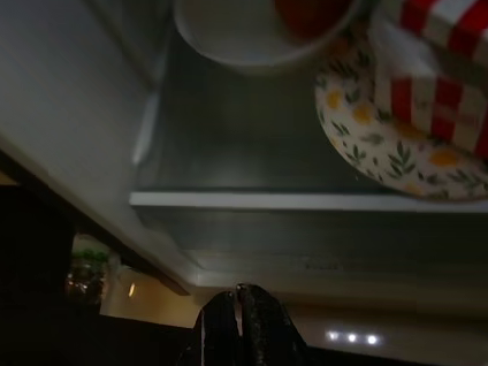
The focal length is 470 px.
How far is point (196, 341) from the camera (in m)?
0.087
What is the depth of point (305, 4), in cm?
38.2
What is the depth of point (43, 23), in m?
0.314
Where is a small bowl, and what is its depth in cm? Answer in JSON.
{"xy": [227, 18], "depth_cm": 40.8}
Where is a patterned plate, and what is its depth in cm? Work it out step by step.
Position in the image: (394, 153)
Edge pixels: (323, 65), (461, 198)
Size in pixels = √((461 - 323)² + (198 - 65)²) = 192 px
True size ≈ 14.5 cm
Depth = focal length × true size / size in pixels = 470 × 14.5 / 192 = 35.5 cm
